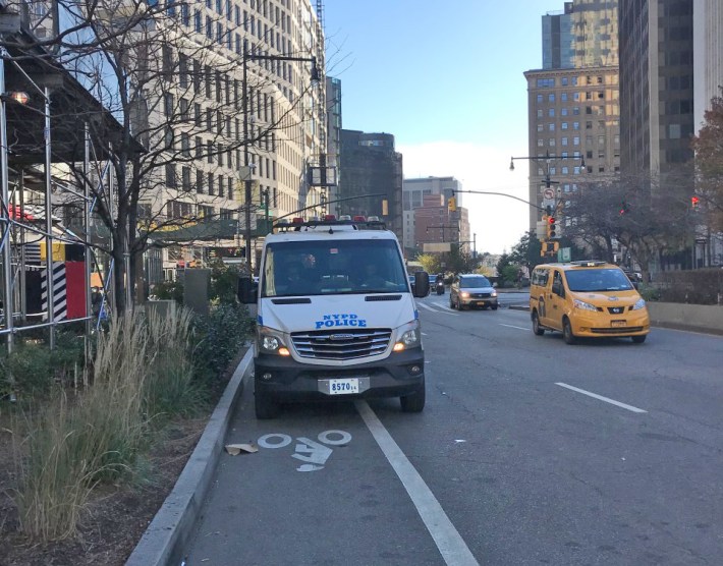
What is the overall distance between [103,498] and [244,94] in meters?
6.99

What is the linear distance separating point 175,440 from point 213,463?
0.76 m

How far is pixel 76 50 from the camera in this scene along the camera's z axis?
5.27m

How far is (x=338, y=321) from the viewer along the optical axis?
815cm

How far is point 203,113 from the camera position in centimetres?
1020

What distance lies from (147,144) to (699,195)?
83.3ft

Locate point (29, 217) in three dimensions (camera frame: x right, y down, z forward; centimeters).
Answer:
(-761, -150, 1653)

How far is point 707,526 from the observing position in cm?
496

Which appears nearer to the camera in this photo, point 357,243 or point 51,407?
point 51,407

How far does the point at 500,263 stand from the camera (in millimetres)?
76688

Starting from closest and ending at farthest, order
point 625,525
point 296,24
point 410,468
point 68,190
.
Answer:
point 625,525 < point 410,468 < point 68,190 < point 296,24

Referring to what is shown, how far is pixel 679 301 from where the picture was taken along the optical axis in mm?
22828

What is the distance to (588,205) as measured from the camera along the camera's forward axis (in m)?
40.8

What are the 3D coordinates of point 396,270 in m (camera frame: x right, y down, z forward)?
(0.45, -0.16, 9.34)

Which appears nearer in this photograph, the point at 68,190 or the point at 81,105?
the point at 81,105

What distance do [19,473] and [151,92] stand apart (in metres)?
7.68

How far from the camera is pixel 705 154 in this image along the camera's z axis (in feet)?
85.3

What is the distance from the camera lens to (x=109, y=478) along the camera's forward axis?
540 centimetres

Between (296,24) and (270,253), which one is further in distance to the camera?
(296,24)

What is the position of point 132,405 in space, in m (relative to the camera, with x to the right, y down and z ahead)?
(-2.03, 1.09, 6.41)

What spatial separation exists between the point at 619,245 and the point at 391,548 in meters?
50.7

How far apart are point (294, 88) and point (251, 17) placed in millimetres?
61110

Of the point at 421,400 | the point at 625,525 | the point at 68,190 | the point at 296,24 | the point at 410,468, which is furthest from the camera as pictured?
the point at 296,24
